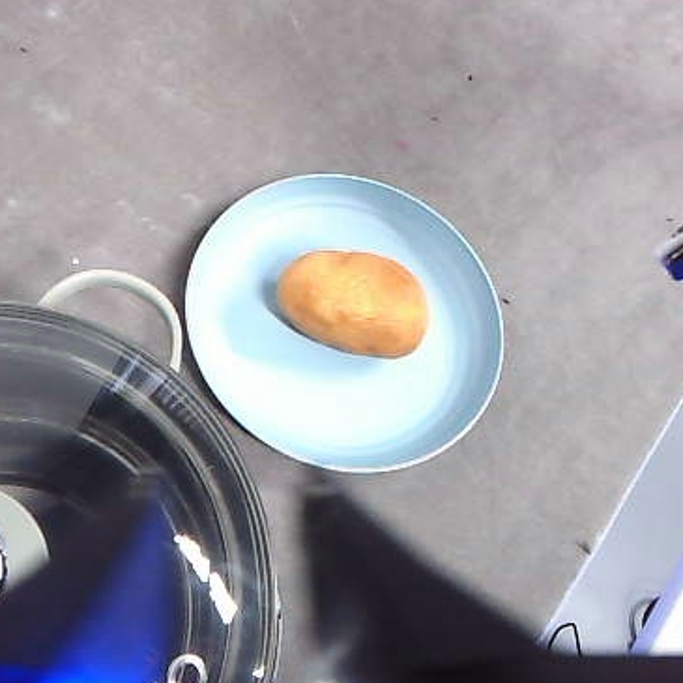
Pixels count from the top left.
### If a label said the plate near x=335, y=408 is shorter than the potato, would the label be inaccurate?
yes

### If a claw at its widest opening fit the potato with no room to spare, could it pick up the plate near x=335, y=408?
no

